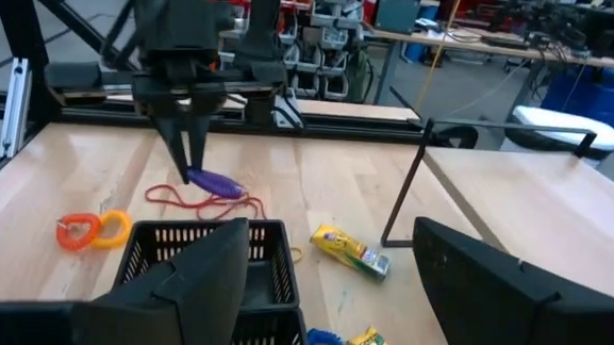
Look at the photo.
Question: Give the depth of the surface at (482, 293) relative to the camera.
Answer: Its depth is about 73 mm.

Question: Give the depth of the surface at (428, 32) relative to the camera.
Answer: Its depth is about 2129 mm.

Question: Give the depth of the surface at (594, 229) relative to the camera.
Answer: Its depth is about 292 mm.

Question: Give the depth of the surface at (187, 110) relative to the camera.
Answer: Its depth is about 277 mm.

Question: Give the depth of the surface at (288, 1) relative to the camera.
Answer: Its depth is about 1958 mm.

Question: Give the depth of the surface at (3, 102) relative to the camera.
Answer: Its depth is about 568 mm.

